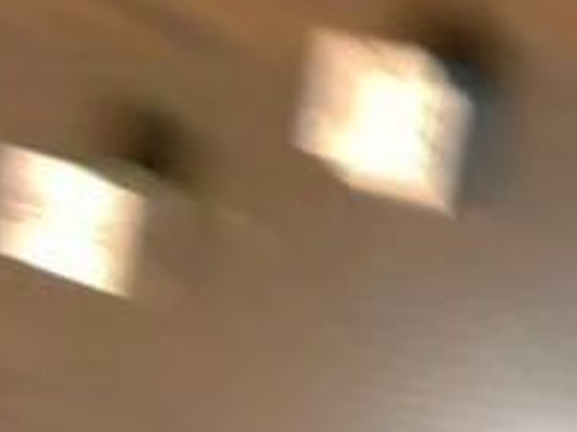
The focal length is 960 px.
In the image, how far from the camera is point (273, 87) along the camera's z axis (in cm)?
28.7

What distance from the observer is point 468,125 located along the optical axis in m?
0.254

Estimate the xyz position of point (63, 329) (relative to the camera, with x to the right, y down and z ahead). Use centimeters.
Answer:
(-6.8, 3.6, 32.8)

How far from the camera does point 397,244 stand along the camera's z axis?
0.267 metres

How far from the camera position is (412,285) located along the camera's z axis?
26.4 centimetres

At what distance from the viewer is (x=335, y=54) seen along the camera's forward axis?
27.6 cm

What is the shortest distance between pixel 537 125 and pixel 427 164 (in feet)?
0.117

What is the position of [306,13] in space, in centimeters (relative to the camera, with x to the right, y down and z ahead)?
(0.6, -5.7, 28.1)

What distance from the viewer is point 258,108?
0.950 ft

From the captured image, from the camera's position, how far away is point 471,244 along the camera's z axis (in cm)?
25.5

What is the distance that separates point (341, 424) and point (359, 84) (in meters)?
0.099

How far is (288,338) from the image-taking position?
0.285 meters

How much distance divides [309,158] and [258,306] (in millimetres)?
46

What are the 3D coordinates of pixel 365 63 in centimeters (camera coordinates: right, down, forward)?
(1.9, -3.7, 23.8)

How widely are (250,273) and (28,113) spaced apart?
9.4 centimetres

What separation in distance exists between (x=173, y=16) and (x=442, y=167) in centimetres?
10.5

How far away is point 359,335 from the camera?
27.3 centimetres
